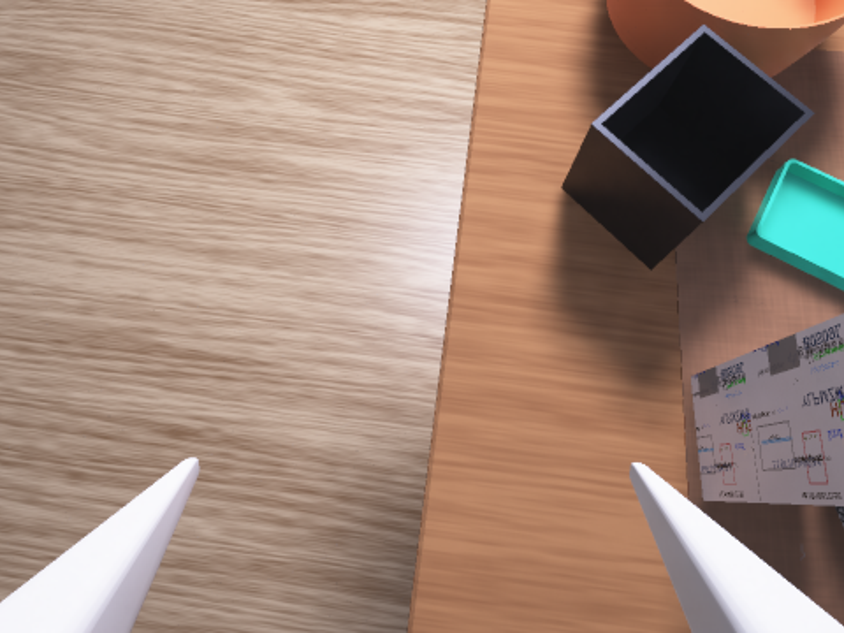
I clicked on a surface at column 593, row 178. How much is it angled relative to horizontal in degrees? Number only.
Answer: 90
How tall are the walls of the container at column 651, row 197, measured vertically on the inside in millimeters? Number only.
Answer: 57
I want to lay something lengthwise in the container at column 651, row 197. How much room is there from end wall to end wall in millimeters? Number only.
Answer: 69
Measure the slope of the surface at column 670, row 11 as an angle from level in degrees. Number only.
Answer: 85
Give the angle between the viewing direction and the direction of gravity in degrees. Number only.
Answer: 15
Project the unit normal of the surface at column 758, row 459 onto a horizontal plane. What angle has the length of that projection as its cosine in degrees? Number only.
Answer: 0
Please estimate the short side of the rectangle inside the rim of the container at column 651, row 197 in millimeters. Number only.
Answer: 57
